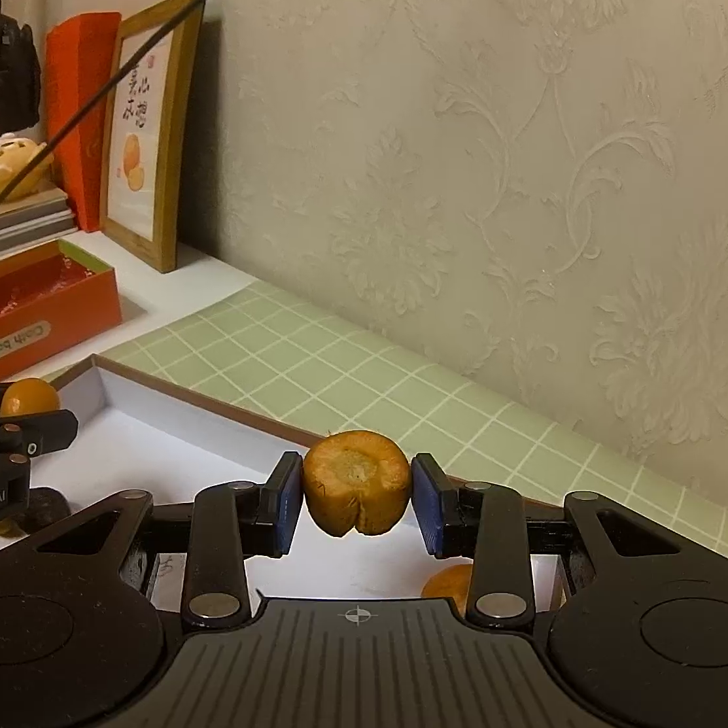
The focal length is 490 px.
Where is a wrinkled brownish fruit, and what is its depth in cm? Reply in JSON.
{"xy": [356, 481], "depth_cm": 13.3}
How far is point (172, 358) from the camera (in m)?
0.399
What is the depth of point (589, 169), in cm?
29.0
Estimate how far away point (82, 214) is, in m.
0.700
